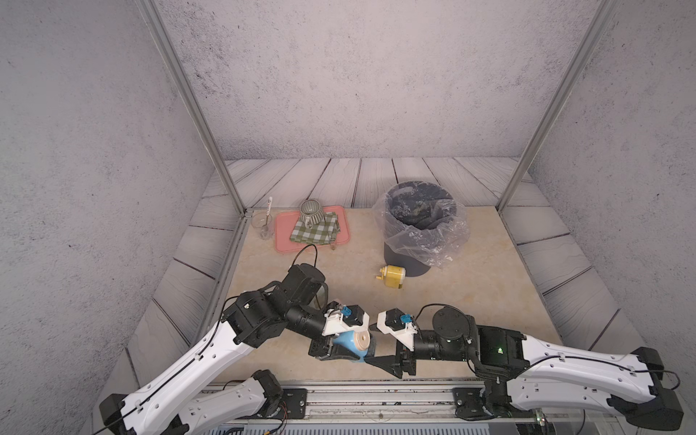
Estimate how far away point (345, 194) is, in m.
1.218
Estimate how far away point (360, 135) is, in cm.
101.0
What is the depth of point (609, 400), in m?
0.491
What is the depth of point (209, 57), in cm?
81.3
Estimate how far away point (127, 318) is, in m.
0.651
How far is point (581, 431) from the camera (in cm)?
70.3
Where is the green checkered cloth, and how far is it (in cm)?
(326, 231), 113.2 cm
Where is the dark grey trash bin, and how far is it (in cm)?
(419, 215), 97.4 cm
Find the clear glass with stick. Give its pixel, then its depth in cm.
(263, 220), 112.6 cm
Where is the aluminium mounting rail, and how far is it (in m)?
(290, 402), 0.742 m
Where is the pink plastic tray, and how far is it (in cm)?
(285, 221), 118.8 cm
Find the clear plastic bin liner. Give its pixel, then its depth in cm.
(421, 218), 99.1 cm
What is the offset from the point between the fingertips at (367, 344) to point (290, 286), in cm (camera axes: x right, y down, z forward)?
-14.1, -14.9, -10.7
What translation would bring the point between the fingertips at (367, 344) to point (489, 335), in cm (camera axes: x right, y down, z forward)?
22.3, -5.6, -9.0
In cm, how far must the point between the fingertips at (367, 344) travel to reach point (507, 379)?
26.7
